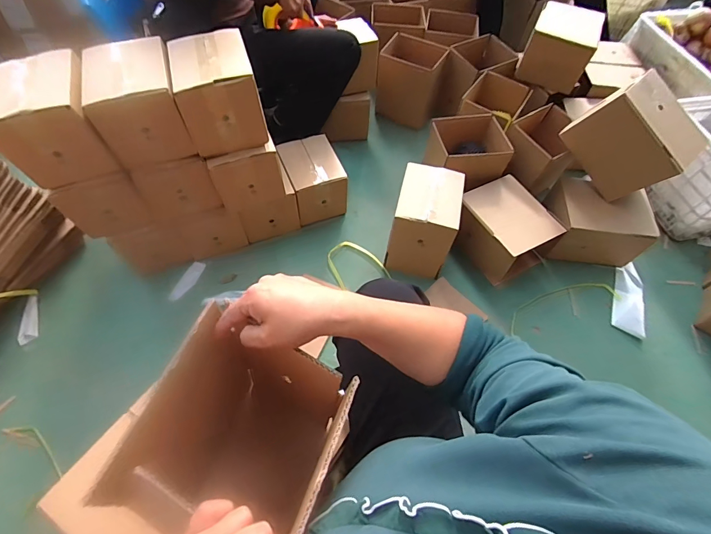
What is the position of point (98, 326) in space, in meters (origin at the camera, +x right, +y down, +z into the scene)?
(-0.675, 0.155, 1.001)

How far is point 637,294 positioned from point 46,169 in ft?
4.934

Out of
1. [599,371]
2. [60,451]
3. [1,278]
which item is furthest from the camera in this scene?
[599,371]

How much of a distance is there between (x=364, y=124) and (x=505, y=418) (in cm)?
129.1

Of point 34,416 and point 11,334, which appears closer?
point 34,416

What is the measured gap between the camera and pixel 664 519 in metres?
0.181

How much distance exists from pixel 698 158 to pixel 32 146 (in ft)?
5.379

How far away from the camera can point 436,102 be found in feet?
4.849

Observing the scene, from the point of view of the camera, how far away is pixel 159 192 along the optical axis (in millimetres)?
896

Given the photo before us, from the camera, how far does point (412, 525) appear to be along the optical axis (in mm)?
267

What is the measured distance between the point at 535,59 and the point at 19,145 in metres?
1.530

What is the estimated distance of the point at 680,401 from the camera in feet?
3.154

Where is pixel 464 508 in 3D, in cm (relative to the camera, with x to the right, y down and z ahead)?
(7.1, 15.8, 24.9)

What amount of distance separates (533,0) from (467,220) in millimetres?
1502

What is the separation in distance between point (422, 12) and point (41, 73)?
4.513ft

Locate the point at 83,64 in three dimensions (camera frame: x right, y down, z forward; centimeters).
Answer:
(-55.2, -41.0, 76.4)

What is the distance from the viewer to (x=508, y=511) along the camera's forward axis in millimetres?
230

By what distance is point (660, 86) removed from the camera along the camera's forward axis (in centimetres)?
101.4

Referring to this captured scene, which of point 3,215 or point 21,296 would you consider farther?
point 21,296

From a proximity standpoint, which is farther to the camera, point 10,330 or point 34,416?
point 10,330

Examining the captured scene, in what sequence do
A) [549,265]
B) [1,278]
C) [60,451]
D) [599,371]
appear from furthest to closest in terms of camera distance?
1. [549,265]
2. [599,371]
3. [1,278]
4. [60,451]

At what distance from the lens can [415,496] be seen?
281 millimetres

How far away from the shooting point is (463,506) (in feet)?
0.823
